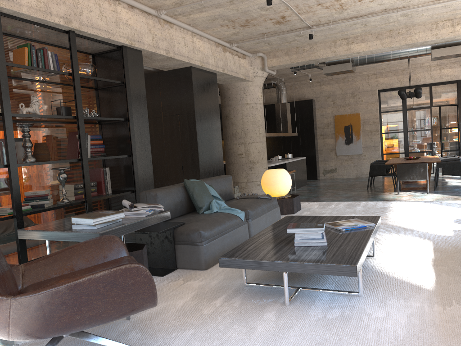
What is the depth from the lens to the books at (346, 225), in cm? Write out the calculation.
Edges: (326, 226), (370, 222)
True size parallel to the image plane: about 37.3 cm
Size in the image = sqrt((370 - 326)^2 + (226 - 222)^2) = 44 px
Focal length: about 400 px
Depth = focal length * true size / size in the image = 400 * 37.3 / 44 = 339.1 cm
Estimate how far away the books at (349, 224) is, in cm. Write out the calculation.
Edges: (324, 223), (374, 225)
True size parallel to the image plane: about 41.9 cm
Size in the image = sqrt((374 - 324)^2 + (225 - 223)^2) = 50 px
Depth = focal length * true size / size in the image = 400 * 41.9 / 50 = 335.2 cm
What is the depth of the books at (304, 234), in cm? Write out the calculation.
Edges: (286, 232), (324, 231)
True size parallel to the image plane: about 27.7 cm
Size in the image = sqrt((324 - 286)^2 + (232 - 231)^2) = 38 px
Depth = focal length * true size / size in the image = 400 * 27.7 / 38 = 291.6 cm
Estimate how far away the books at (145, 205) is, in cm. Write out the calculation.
Edges: (122, 204), (163, 209)
True size parallel to the image plane: about 34.3 cm
Size in the image = sqrt((163 - 122)^2 + (209 - 204)^2) = 41 px
Depth = focal length * true size / size in the image = 400 * 34.3 / 41 = 334.6 cm
